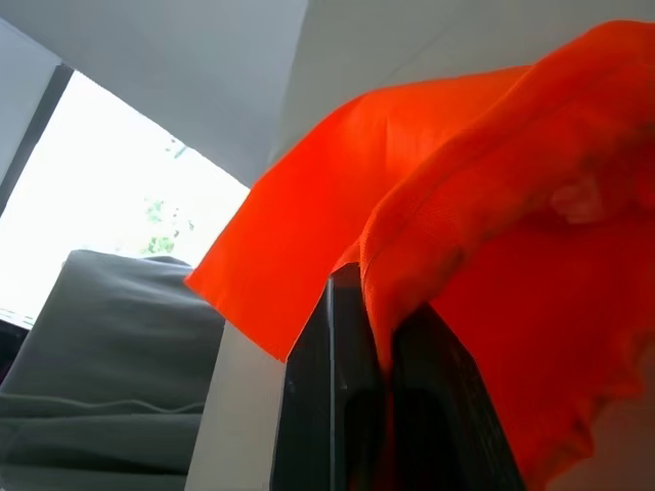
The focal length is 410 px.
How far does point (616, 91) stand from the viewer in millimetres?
75

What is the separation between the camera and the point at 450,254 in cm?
6.9

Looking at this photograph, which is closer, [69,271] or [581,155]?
[581,155]

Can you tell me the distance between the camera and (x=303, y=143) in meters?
0.203

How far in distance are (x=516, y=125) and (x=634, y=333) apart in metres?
0.055

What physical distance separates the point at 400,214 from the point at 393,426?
0.034m

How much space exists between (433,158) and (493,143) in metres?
0.011

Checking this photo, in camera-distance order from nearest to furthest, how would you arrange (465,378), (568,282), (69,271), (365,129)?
(465,378)
(568,282)
(365,129)
(69,271)

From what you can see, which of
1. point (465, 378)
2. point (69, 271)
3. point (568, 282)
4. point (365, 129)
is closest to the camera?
point (465, 378)

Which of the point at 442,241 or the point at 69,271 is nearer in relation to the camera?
the point at 442,241

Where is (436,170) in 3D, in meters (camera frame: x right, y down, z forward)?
(0.019, -0.013, 0.071)

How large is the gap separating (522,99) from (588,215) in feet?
0.119

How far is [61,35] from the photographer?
921mm

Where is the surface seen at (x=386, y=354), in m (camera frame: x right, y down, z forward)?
(0.009, 0.017, 0.063)

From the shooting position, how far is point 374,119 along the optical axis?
179mm

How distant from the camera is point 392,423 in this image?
6.2cm

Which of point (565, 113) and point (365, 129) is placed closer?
point (565, 113)

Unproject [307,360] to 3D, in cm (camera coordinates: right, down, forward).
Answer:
(-0.3, 1.8, 6.3)

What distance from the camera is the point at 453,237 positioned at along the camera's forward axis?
0.069 metres

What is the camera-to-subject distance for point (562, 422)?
0.085 meters

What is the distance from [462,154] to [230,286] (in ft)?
0.449

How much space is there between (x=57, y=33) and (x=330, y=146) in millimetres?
1047

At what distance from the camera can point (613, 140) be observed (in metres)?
0.075
